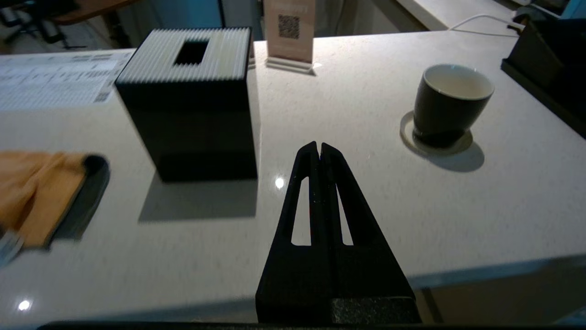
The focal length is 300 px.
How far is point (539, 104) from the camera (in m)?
0.525
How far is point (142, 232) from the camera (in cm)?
33.6
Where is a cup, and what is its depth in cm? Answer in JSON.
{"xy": [451, 110], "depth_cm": 38.7}
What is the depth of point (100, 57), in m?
0.653
